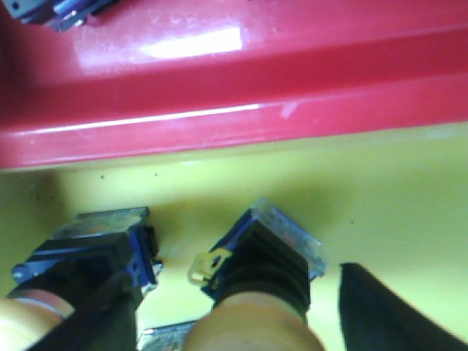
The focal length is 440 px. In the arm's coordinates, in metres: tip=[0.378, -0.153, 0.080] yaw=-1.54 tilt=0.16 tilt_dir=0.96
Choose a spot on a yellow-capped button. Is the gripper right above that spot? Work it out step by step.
Yellow-capped button: pixel (255, 341)
Where the gripper would land: (243, 304)
Offset right in the picture ≈ 0.004 m
Offset up in the picture ≈ -0.002 m
Picture right, in the arm's axes = (cos(yaw), sin(yaw)) = (cos(-1.54), sin(-1.54)) = (0.031, -1.000)
Picture up, in the arm's axes = (-sin(yaw), cos(yaw)) = (1.000, 0.031)
Move = offset right × picture right + offset up × picture up = 0.004 × (0.031, -1.000) + (-0.002) × (1.000, 0.031) = (-0.002, -0.004) m
Target = tip + move = (0.378, -0.153) + (-0.002, -0.004) = (0.376, -0.157) m
Length of the move = √((-0.002)² + (-0.004)²) = 0.004 m
Lined up (within 0.02 m)? 0.004 < 0.02, so yes
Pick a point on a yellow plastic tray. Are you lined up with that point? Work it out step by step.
Yellow plastic tray: pixel (415, 211)
Where the gripper would land: (243, 304)
Offset right in the picture ≈ 0.058 m
Offset up in the picture ≈ 0.005 m
Picture right, in the arm's axes = (cos(yaw), sin(yaw)) = (cos(-1.54), sin(-1.54)) = (0.031, -1.000)
Picture up, in the arm's axes = (-sin(yaw), cos(yaw)) = (1.000, 0.031)
Move = offset right × picture right + offset up × picture up = 0.058 × (0.031, -1.000) + 0.005 × (1.000, 0.031) = (0.007, -0.058) m
Target = tip + move = (0.378, -0.153) + (0.007, -0.058) = (0.385, -0.211) m
Length of the move = √(0.007² + (-0.058)²) = 0.058 m
Lined up (within 0.02 m)? 0.058 ≥ 0.02, so no
